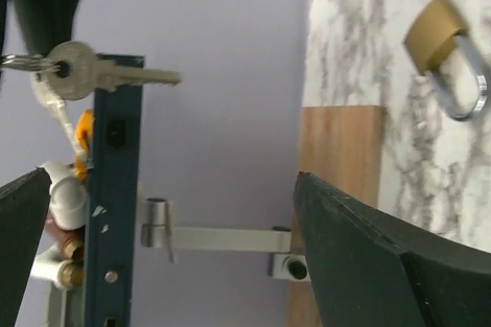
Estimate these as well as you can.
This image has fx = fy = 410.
The distance from the fingertips to the key at [77, 72] is 50 millimetres.
The side of the gripper that the brass padlock is on is the right.
The remaining forward travel before the fingers are even with the brass padlock is 208 millimetres.
